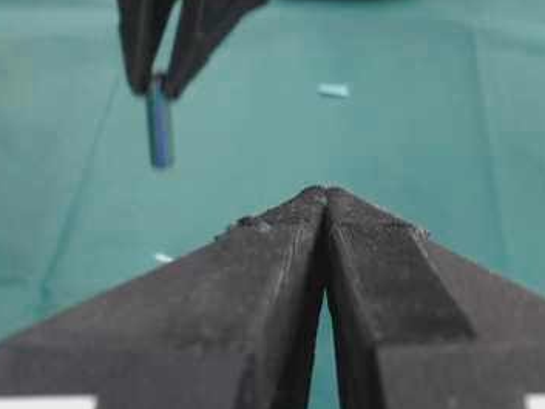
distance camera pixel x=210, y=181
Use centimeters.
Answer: 54.6 centimeters
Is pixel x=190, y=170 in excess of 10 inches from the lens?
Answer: Yes
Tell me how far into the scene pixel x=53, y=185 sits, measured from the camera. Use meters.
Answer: 0.544 meters
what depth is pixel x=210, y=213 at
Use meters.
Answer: 0.527 meters
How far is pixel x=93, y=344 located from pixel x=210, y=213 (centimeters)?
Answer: 46.3 centimeters
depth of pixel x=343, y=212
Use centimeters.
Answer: 11.4 centimeters
